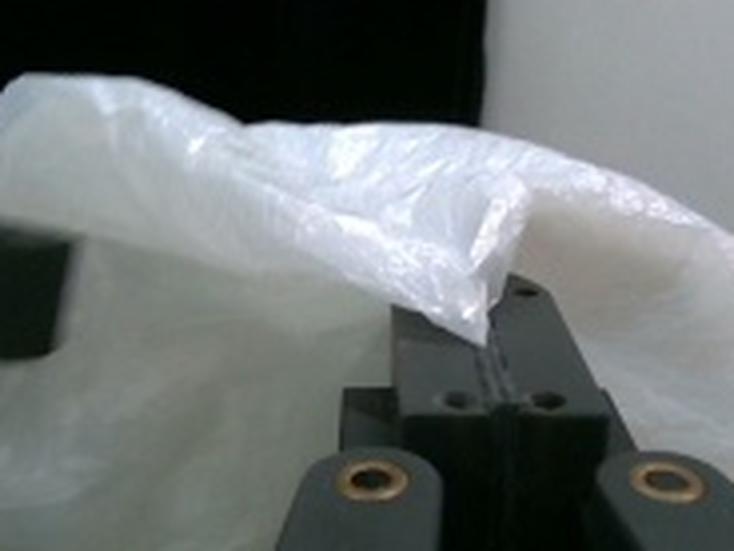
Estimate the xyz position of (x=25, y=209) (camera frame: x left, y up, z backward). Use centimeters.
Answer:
(5.9, 1.1, -15.2)

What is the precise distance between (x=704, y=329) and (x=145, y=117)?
0.096 meters

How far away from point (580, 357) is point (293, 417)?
0.172 ft

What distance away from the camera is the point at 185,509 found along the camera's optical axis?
0.136 metres

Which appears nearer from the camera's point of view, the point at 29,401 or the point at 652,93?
the point at 29,401

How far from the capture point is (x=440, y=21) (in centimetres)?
158.0

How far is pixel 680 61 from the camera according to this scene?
1.757m

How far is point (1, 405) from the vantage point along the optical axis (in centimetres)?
15.1

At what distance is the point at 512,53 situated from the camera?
6.399 feet

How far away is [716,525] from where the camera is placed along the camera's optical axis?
64 mm

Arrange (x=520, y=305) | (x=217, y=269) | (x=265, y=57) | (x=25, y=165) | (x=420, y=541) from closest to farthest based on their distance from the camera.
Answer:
(x=420, y=541), (x=520, y=305), (x=217, y=269), (x=25, y=165), (x=265, y=57)

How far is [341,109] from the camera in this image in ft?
5.521

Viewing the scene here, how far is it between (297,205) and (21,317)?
0.049 meters

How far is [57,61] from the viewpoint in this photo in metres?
1.356

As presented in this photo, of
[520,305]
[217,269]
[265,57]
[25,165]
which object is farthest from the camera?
[265,57]

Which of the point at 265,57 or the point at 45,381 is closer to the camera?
the point at 45,381

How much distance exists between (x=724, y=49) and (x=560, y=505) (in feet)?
6.014

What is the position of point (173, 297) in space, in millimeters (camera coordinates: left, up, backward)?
(30, -3, -134)

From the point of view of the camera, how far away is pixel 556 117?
1.933 meters

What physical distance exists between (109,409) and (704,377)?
9.5 centimetres

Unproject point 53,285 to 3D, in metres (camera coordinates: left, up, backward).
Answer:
(0.049, -0.002, -0.138)

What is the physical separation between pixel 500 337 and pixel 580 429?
0.019 metres

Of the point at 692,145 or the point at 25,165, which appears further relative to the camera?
the point at 692,145
